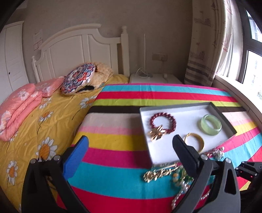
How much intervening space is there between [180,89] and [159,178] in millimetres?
424

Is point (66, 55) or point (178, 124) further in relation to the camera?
point (66, 55)

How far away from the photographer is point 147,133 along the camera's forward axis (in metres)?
0.25

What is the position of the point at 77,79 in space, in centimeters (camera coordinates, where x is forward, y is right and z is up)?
(71.6, -42.6, 23.1)

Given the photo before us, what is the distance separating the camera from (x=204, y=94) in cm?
41.8

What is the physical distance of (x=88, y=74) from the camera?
2.415ft

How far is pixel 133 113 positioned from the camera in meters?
0.32

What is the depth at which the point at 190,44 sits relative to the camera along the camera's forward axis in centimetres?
86.1

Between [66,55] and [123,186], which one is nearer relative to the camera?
[123,186]

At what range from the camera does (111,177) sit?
0.16m

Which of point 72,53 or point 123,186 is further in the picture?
point 72,53

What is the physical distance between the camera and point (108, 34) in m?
0.87

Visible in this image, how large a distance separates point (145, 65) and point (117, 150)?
1.06 meters

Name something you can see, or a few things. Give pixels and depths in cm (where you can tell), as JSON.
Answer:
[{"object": "green jade bangle", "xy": [211, 125]}, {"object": "red bead bracelet", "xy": [162, 122]}, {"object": "grey tray", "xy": [229, 126]}, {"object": "gold bangle", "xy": [195, 141]}, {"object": "striped bedspread", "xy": [114, 157], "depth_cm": 20.3}]

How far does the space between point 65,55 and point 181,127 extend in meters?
1.38

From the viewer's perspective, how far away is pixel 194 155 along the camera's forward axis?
66 millimetres

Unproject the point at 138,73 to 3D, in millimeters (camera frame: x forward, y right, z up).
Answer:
(1056, 94, 375)

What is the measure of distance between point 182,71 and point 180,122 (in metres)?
1.07
